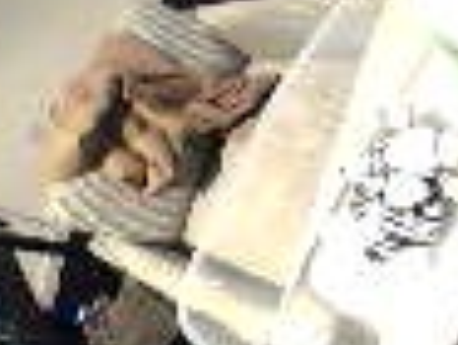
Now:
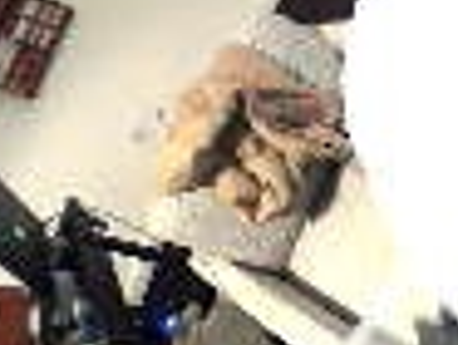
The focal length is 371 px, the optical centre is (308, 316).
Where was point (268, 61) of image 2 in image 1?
[147, 47]
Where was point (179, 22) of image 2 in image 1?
[68, 16]
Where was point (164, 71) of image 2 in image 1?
[49, 72]
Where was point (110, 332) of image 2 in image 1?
[21, 322]
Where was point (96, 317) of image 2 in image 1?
[5, 309]
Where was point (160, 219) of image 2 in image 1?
[54, 207]
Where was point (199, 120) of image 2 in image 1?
[84, 108]
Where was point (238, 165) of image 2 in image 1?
[124, 145]
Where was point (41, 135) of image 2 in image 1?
out of view
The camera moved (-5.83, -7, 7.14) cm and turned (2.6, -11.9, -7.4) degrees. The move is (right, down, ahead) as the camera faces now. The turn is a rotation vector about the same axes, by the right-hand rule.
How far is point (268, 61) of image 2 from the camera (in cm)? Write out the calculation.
Same point in image 1: (147, 47)
Lens distortion: too large to triangulate
Depth ≈ 78.0 cm
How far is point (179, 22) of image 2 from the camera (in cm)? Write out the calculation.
Same point in image 1: (68, 16)
Lens distortion: too large to triangulate
Depth ≈ 178.2 cm
